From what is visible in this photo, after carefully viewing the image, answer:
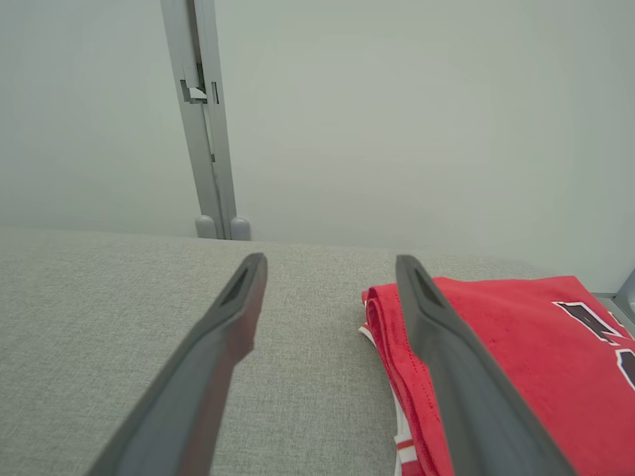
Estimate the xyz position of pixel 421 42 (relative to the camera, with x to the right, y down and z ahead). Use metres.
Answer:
(0.167, -0.312, 0.513)

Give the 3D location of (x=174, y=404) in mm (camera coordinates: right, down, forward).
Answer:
(-27, 31, 61)

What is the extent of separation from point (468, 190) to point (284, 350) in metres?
0.54

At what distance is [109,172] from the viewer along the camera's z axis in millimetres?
650

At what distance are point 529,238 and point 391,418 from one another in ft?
2.10

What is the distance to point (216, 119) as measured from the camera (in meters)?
0.59

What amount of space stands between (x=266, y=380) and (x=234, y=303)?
175 millimetres

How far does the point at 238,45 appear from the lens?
526 mm

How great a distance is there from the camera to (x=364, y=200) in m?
0.66

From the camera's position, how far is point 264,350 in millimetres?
256

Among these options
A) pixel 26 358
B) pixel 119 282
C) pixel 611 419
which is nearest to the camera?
pixel 611 419

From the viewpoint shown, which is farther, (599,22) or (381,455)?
(599,22)

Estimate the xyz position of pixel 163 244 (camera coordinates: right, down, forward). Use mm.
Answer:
(-185, 8, 393)

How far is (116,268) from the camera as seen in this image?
340 mm

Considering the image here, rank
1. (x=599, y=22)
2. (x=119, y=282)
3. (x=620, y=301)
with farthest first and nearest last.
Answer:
(x=620, y=301), (x=599, y=22), (x=119, y=282)

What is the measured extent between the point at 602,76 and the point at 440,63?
0.916 ft

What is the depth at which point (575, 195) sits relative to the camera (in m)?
0.64

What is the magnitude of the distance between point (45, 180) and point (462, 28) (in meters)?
0.83

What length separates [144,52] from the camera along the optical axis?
0.53 meters

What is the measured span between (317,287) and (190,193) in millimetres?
454

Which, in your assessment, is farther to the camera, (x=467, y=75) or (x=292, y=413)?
(x=467, y=75)

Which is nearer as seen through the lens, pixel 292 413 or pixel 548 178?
pixel 292 413

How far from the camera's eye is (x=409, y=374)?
0.639 feet
